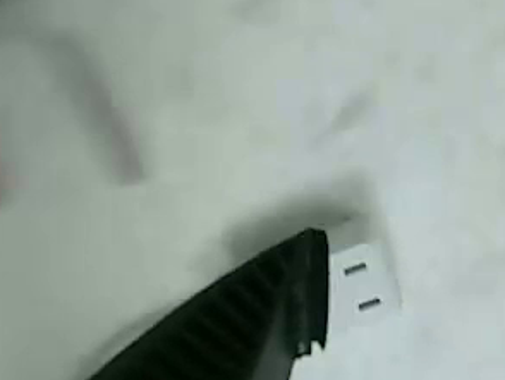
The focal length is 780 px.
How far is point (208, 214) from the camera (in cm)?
25.7
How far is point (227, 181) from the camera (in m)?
0.255
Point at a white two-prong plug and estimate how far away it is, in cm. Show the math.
Pixel: (365, 294)
Opposite edges: (363, 222), (365, 323)
Size in the image = √((365 - 363)² + (323 - 222)²) = 101 px
Real size ≈ 3.2 cm
Distance from the camera = focal length · real size / size in the image = 780 · 3.2 / 101 = 24.7 cm
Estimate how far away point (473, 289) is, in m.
0.269
